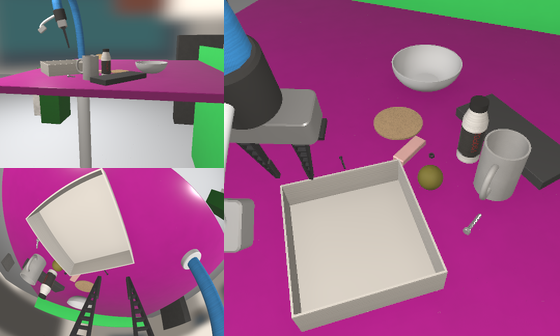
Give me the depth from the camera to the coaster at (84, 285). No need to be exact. 39 cm
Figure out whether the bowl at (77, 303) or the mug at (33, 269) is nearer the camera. The mug
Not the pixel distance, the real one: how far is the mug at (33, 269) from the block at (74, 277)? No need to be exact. 16 cm
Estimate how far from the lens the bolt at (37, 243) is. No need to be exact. 24 cm
